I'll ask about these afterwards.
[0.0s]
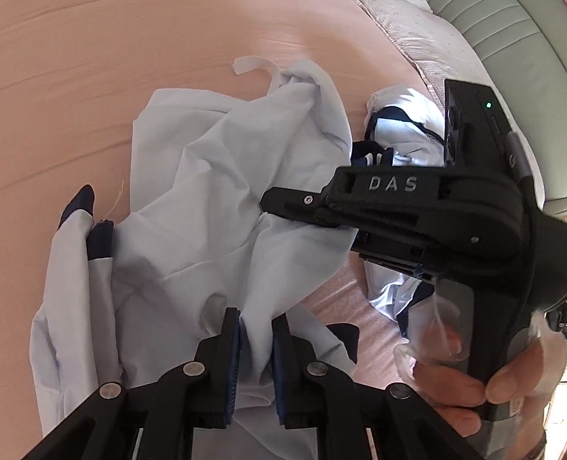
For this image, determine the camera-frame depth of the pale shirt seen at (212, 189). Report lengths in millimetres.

144

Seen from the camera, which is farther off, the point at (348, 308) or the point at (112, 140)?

point at (348, 308)

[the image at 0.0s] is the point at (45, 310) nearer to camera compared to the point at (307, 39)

Yep.

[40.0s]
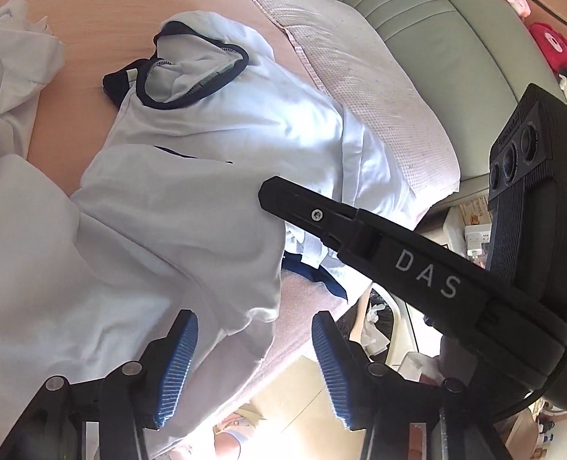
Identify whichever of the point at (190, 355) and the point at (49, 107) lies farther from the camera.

point at (49, 107)

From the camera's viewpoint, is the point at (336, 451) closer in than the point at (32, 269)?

Nope.

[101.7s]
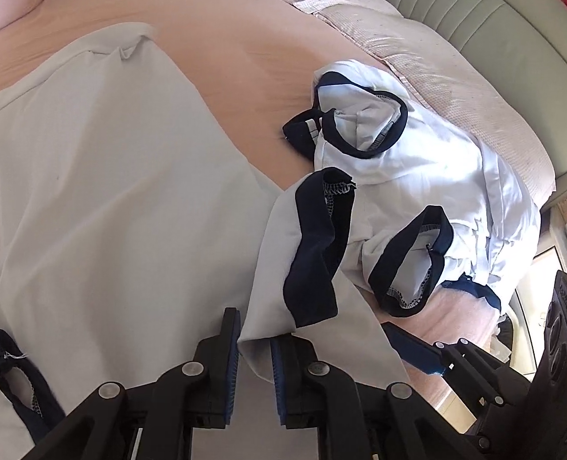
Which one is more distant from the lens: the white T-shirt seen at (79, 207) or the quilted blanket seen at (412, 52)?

quilted blanket

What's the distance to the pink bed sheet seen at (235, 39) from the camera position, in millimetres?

329

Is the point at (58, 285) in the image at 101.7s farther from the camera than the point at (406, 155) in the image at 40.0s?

Nope.

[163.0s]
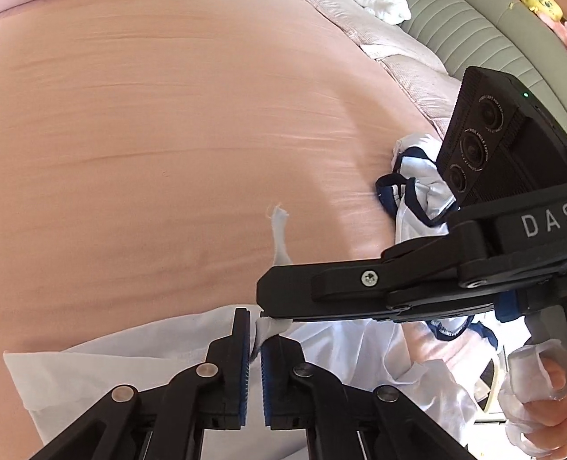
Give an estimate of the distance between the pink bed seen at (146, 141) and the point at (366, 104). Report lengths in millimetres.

390

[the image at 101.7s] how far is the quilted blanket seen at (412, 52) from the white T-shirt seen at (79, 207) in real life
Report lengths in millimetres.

660

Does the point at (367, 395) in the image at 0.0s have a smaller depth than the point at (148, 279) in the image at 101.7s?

Yep.

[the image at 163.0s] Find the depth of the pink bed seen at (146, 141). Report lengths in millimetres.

240

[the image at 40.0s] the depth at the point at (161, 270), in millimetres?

138

